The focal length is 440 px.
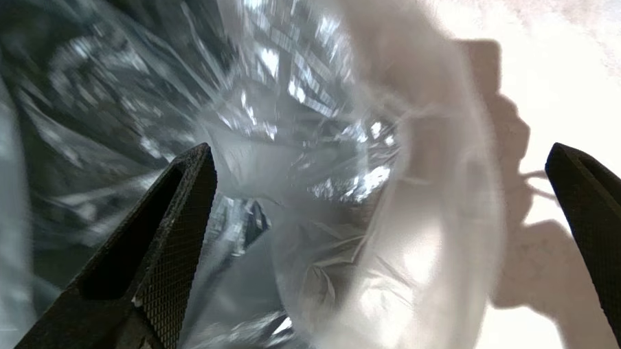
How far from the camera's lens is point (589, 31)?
35.6 cm

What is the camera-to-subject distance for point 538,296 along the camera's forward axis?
0.39m

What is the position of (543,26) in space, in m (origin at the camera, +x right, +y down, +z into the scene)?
(0.204, -0.130, 0.369)

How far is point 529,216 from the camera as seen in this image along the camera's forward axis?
39.0cm

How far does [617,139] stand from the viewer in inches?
14.03

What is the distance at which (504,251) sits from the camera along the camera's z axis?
1.316ft

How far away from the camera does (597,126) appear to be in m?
0.36

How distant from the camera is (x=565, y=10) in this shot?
362 millimetres

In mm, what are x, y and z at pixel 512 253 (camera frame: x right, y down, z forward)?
(189, 74, 399)

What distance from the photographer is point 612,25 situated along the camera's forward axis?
0.35 metres

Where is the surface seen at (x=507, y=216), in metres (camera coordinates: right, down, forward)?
(0.184, 0.039, 0.398)

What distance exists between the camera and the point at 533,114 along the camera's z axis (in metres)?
0.38
